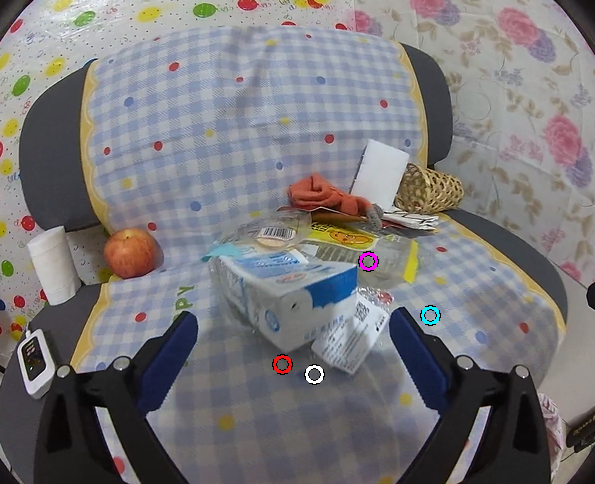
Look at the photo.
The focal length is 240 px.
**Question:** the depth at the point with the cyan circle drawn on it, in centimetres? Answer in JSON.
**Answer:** {"answer_cm": 19.6}

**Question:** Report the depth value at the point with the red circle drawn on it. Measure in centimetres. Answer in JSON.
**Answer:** {"answer_cm": 15.9}

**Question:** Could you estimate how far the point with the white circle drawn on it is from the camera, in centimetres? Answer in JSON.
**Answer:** {"answer_cm": 15.1}

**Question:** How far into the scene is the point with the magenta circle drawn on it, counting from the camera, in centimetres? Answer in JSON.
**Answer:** {"answer_cm": 20.4}

